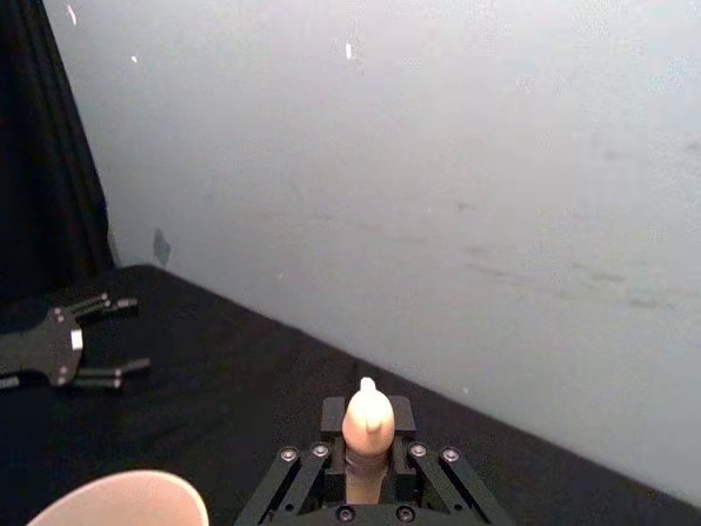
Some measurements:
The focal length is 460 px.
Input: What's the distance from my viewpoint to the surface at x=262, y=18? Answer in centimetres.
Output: 51.4 centimetres.
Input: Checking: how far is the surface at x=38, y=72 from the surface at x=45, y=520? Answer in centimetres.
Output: 82.9 centimetres.
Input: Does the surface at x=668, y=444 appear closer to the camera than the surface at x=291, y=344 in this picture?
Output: Yep.
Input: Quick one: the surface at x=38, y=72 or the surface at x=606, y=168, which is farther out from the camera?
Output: The surface at x=38, y=72.
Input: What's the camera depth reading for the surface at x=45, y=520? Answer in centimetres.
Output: 31.1 centimetres.
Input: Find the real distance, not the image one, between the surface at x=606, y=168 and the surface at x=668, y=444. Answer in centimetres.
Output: 23.5 centimetres.
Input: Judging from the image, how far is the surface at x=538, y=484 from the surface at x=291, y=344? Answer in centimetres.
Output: 33.8 centimetres.
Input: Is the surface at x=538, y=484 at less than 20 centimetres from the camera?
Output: Nope.
